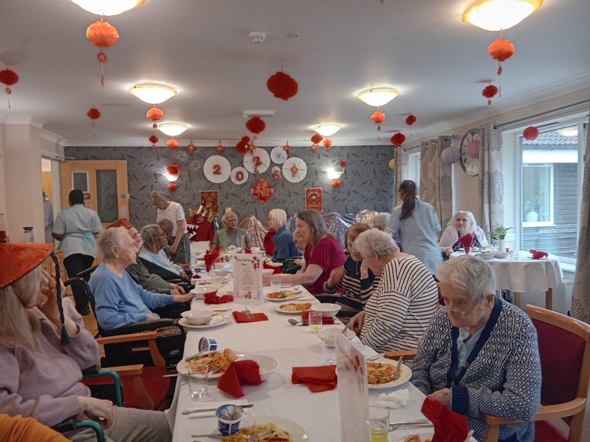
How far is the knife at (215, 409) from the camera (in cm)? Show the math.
Edges: (181, 413), (253, 405)
Real size across the line of sight ≈ 22.3 cm
Size in the image = √((253 - 181)² + (413 - 405)²) = 72 px
Focal length ≈ 430 px
Distance = focal length · real size / size in the image = 430 · 22.3 / 72 = 133.2 cm
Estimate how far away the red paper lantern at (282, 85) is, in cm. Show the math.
Edges: (272, 75), (292, 97)
Real size across the line of sight ≈ 24.7 cm
Size in the image = √((292 - 272)² + (97 - 75)²) = 30 px
Distance = focal length · real size / size in the image = 430 · 24.7 / 30 = 354.0 cm
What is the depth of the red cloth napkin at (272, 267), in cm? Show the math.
Edges: (262, 266), (281, 270)
Real size across the line of sight ≈ 20.3 cm
Size in the image = √((281 - 262)² + (270 - 266)²) = 19 px
Distance = focal length · real size / size in the image = 430 · 20.3 / 19 = 459.4 cm
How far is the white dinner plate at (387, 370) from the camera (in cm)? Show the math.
Edges: (367, 376), (411, 372)
Real size across the line of sight ≈ 15.1 cm
Size in the image = √((411 - 367)² + (376 - 372)²) = 44 px
Distance = focal length · real size / size in the image = 430 · 15.1 / 44 = 147.6 cm
